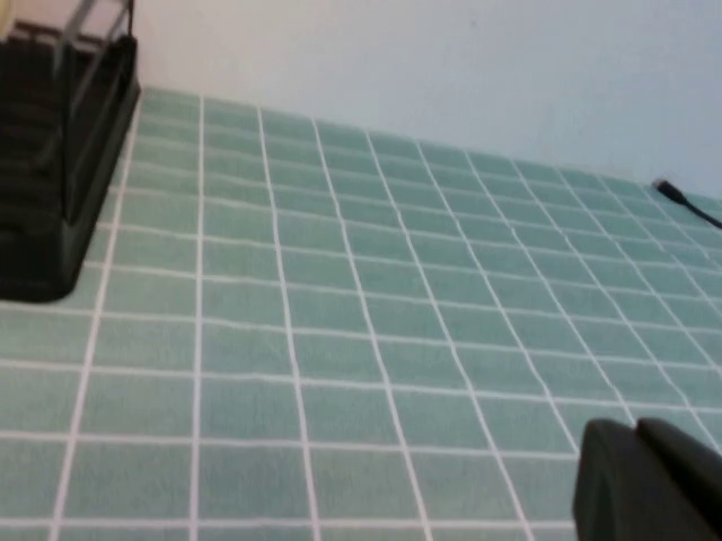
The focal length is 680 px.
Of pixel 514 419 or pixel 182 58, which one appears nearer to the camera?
pixel 514 419

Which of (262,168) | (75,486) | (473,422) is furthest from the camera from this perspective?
(262,168)

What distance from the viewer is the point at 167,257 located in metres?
0.340

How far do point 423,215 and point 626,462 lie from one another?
1.181 feet

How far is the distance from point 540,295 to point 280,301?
0.167m

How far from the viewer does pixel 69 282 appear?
299 millimetres

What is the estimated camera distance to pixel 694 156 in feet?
1.946

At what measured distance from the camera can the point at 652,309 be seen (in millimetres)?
437

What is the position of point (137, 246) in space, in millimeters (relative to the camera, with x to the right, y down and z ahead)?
(-107, -16, 340)

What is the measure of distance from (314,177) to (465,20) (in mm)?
165

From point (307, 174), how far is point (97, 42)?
165 millimetres

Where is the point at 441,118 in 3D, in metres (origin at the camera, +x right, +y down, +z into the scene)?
(0.070, -0.125, 0.534)

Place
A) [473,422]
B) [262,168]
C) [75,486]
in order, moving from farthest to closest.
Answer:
[262,168] > [473,422] > [75,486]

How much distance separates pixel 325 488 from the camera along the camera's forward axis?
0.262 meters

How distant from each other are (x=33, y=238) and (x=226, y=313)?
0.288 feet

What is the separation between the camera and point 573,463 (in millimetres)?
310

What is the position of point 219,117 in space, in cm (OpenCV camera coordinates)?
(-9.1, -11.1, 47.2)

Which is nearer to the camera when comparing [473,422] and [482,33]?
[473,422]

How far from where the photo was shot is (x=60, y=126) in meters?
0.276

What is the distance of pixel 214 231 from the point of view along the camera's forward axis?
0.368 metres

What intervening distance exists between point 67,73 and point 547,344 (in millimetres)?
270

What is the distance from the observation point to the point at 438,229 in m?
0.440

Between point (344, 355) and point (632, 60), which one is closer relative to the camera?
point (344, 355)
